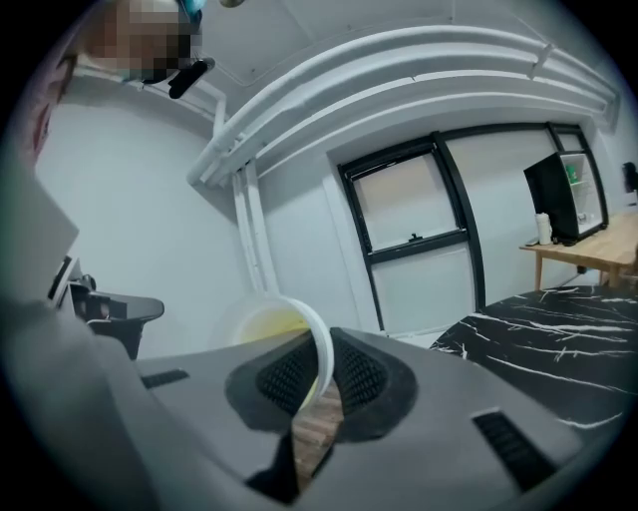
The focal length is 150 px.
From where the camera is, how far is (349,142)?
3.218ft

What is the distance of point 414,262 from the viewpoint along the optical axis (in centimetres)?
115.2

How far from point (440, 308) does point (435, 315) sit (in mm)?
78

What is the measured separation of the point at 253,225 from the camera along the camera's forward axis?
3.643 feet

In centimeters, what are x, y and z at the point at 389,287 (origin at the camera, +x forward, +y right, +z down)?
(125.4, 57.0, 30.4)

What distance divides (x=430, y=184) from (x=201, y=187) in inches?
82.25

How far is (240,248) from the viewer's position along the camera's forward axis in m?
1.455

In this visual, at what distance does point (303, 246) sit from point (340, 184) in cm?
59.7

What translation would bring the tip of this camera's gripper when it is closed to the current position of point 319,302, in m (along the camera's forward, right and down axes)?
(1.085, -0.034, 0.349)

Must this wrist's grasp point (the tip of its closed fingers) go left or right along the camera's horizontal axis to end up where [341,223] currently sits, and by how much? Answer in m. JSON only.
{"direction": "right", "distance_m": 0.127}

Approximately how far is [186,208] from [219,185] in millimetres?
484

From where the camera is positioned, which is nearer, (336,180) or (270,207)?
(336,180)

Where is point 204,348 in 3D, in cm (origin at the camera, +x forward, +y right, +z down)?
(86.6, -92.0, 73.4)

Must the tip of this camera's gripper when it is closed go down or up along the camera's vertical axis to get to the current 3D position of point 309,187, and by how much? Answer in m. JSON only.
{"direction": "up", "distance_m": 0.578}

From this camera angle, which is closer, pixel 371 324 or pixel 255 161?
pixel 371 324

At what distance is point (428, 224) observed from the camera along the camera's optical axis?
1104 millimetres

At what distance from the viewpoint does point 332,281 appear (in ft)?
3.705

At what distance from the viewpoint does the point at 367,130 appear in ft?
2.985

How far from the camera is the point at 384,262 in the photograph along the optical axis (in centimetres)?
125.3

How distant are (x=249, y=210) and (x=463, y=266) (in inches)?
72.93

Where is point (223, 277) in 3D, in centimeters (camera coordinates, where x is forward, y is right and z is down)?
(120.7, -90.8, 22.1)

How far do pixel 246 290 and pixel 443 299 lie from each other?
1821 millimetres

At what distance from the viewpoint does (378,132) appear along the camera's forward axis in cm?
90.3

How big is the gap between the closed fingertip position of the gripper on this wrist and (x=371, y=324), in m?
1.100

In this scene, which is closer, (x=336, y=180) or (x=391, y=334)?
(x=336, y=180)
